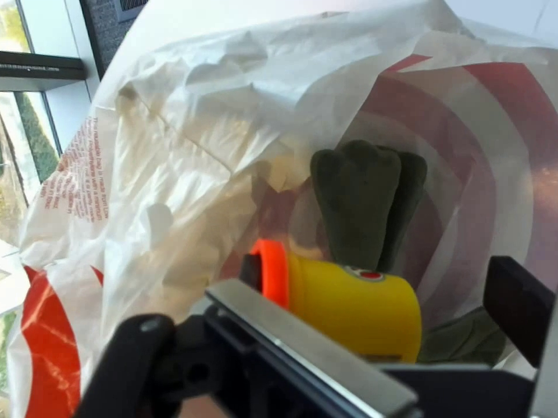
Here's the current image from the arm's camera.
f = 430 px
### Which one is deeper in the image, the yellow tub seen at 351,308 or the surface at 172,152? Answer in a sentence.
Of the pair the surface at 172,152 and the yellow tub seen at 351,308, the one farther out is the surface at 172,152.

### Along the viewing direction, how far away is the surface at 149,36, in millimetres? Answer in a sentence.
The range from the camera to the surface at 149,36 is 317mm.

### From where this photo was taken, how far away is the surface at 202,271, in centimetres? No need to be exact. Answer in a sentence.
The surface at 202,271 has a depth from the camera of 20cm.

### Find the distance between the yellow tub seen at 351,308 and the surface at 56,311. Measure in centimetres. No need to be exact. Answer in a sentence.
The direct distance between the yellow tub seen at 351,308 and the surface at 56,311 works out to 18cm.

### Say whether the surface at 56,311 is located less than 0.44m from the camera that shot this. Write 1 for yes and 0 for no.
1

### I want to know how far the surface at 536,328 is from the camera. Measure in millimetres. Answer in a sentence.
Measured from the camera, the surface at 536,328 is 128mm away.

